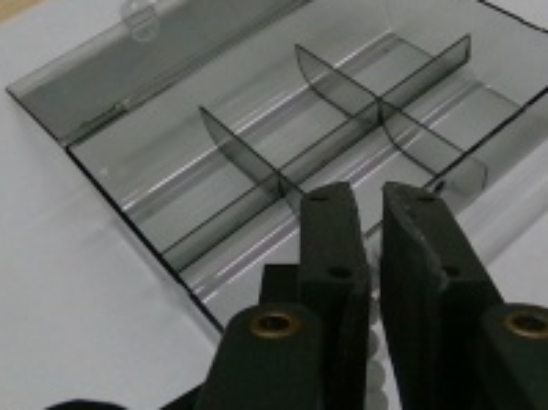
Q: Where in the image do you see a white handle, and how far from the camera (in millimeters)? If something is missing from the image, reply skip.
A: skip
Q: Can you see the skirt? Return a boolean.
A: False
Q: What's the straight distance from the box at <334, 130> over to the spot at pixel <34, 276>? If something is missing from the image, reply skip.
A: 147 mm.
Q: Camera distance of the spot at pixel <196, 42>?
A: 355 mm.
